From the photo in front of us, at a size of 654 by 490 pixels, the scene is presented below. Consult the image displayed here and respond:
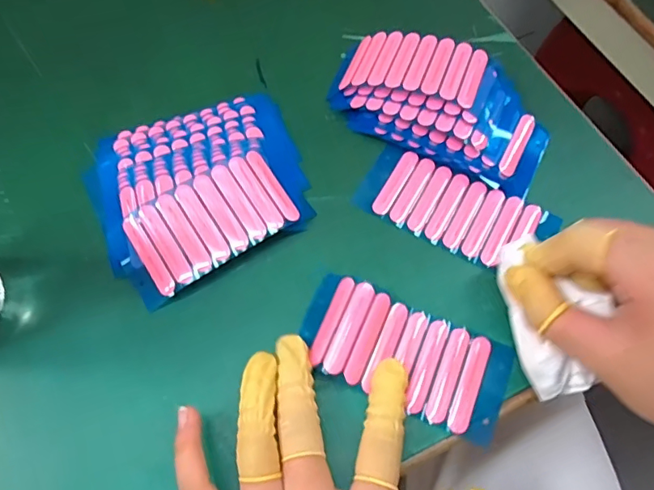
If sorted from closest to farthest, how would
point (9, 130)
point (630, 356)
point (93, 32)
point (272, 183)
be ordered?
point (630, 356) → point (272, 183) → point (9, 130) → point (93, 32)

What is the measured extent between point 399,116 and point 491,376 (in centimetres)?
16.6

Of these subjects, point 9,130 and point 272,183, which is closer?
point 272,183

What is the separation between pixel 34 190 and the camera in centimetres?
31.8

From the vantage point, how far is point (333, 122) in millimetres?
341

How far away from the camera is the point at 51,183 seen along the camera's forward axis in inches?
12.58

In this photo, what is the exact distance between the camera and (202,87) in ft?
1.15

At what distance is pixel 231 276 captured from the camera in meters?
0.29

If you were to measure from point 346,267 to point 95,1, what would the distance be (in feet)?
0.96

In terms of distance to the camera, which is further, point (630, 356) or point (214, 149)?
point (214, 149)

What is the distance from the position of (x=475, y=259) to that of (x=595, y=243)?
85 millimetres

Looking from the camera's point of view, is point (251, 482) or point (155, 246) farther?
point (155, 246)

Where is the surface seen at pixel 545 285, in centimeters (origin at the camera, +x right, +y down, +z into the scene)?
(10.3, 1.9, 23.6)

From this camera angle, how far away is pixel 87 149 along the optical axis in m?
0.33

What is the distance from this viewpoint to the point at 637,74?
1.342ft

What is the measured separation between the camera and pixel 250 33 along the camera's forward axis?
1.239 ft

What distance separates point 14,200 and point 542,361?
32.0 cm

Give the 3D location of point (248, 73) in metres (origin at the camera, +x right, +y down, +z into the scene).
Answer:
(-0.056, -0.123, 0.358)

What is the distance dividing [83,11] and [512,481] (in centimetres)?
46.2

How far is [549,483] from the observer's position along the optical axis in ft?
1.10

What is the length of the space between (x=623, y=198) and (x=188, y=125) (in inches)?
11.07

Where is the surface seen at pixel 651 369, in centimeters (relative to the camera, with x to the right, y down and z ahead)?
(13.5, 5.2, 20.8)

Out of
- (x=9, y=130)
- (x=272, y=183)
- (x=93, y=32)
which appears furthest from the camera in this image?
(x=93, y=32)
